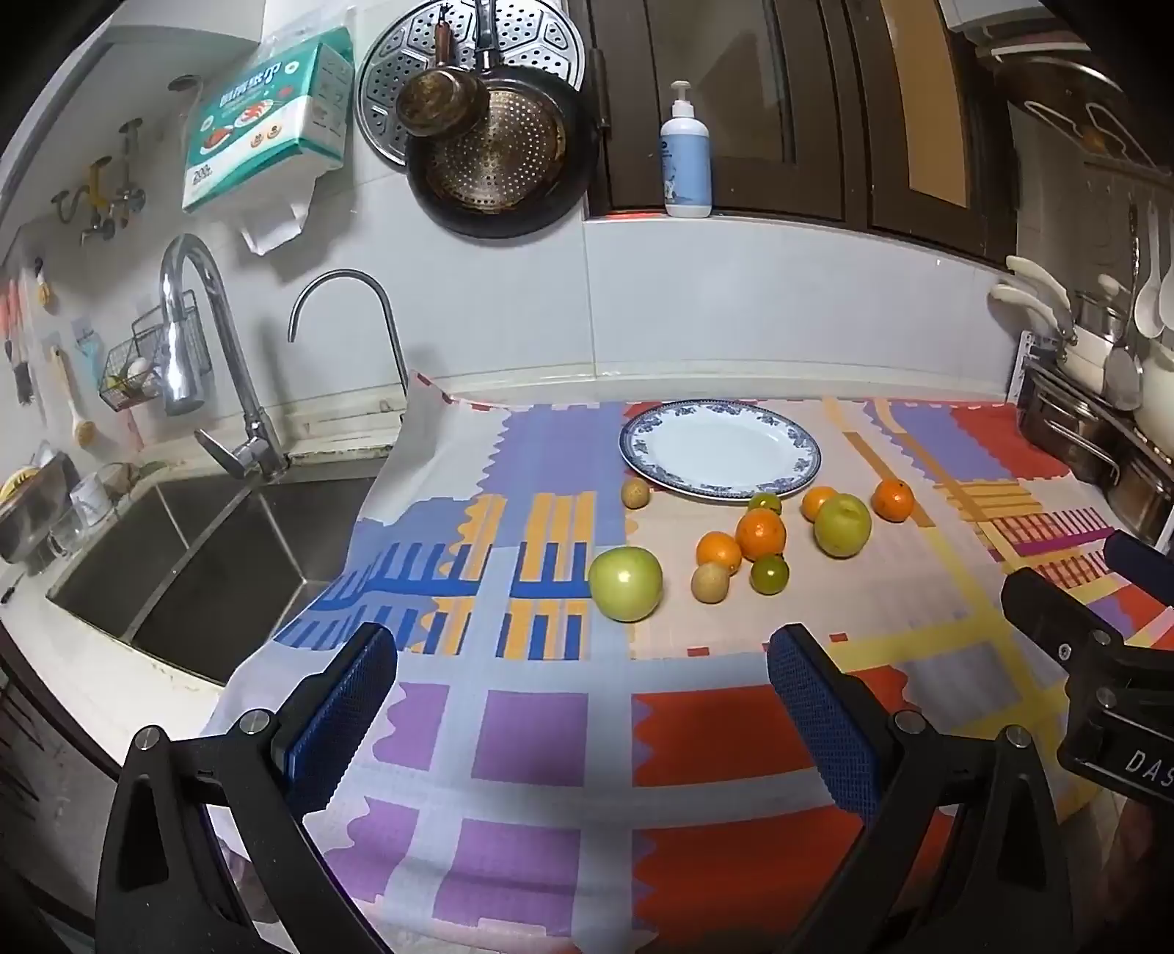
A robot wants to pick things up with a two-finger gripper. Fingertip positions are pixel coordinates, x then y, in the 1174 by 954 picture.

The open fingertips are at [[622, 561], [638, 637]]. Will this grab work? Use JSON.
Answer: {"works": true}

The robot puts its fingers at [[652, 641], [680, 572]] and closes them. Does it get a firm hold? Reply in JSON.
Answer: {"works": false, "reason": "slips"}

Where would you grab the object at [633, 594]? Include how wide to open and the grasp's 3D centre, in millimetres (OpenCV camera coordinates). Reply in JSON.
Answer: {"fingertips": [[580, 607], [672, 586]], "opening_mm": 65, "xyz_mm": [31, 66, 296]}

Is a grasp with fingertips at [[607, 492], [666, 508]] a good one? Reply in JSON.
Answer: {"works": true}

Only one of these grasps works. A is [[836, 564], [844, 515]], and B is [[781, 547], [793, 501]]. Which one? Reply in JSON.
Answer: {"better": "A", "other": "misses"}

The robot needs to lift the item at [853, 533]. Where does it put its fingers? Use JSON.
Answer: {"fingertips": [[801, 525], [876, 551]]}

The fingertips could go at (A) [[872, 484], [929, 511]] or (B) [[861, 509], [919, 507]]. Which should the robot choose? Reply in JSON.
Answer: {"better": "B", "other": "misses"}

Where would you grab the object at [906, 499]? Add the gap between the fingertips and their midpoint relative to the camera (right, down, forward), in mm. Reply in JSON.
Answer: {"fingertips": [[861, 494], [921, 523]], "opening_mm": 69, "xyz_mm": [291, 9, 352]}

